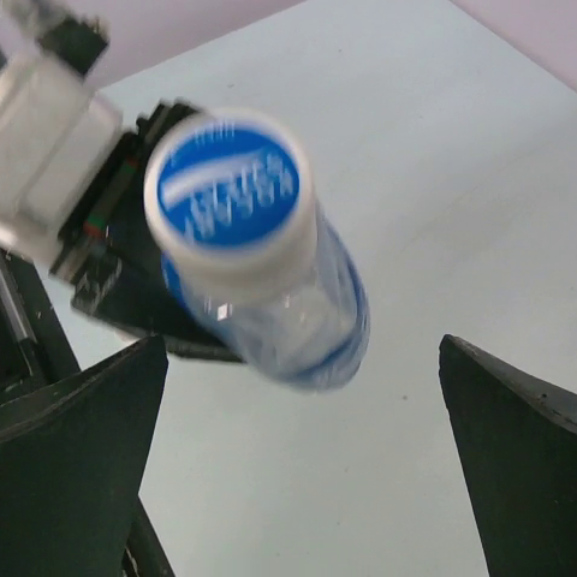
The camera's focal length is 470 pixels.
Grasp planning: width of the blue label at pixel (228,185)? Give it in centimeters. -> 2.3
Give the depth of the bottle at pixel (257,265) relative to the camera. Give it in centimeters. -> 8.2
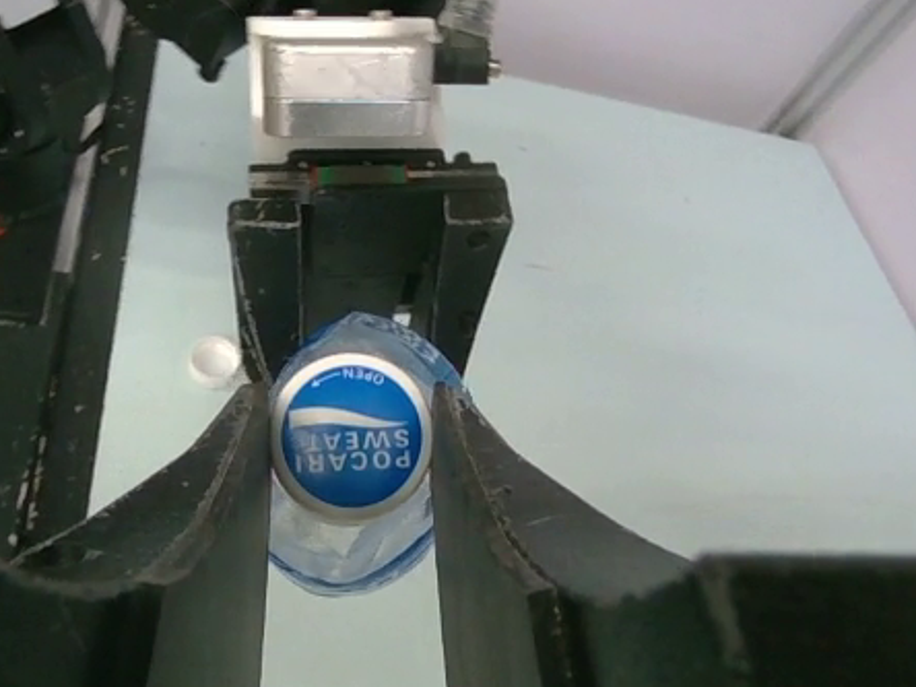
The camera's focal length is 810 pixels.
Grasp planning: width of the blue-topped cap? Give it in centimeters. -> 2.2
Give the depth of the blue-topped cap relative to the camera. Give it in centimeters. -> 13.4
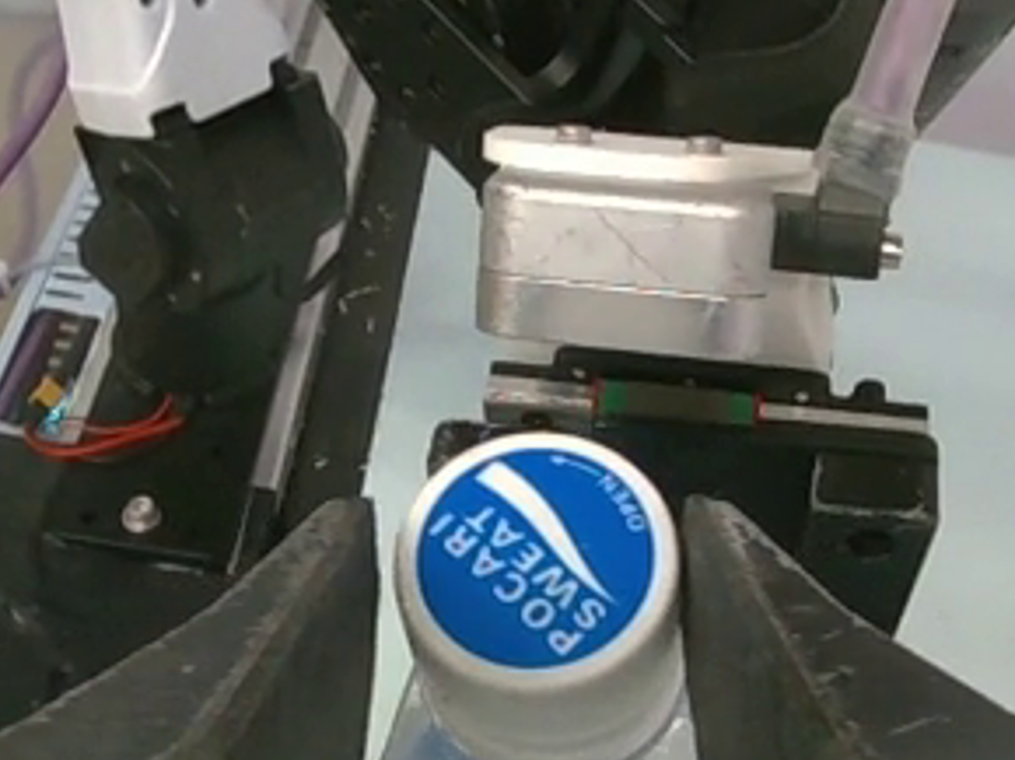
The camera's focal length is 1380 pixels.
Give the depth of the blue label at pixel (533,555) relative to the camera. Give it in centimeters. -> 13.4
